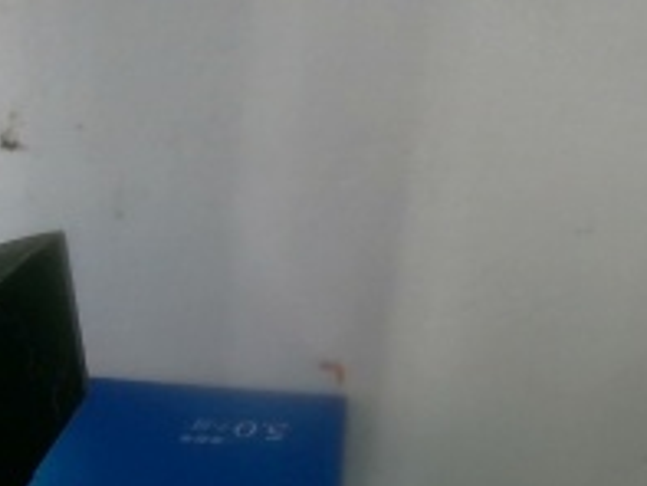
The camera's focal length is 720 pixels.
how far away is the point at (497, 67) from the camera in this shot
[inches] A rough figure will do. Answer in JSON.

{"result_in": 9}

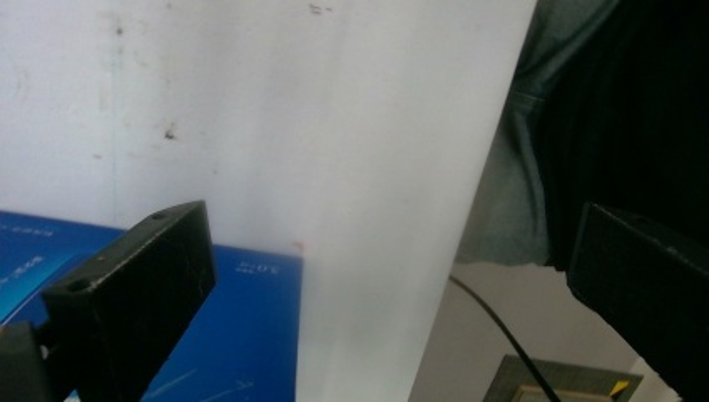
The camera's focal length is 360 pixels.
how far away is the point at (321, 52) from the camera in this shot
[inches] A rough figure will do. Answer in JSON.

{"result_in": 11}

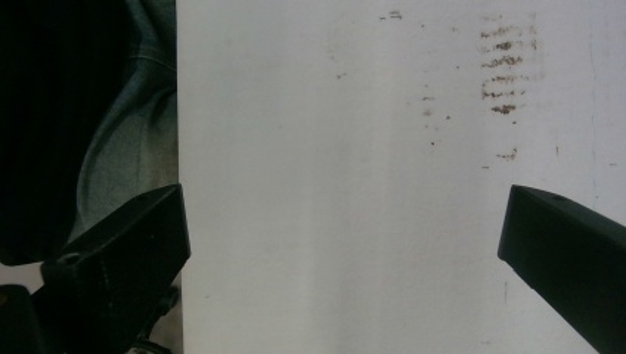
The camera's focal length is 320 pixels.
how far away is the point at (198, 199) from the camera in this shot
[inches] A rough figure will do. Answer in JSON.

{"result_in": 9}

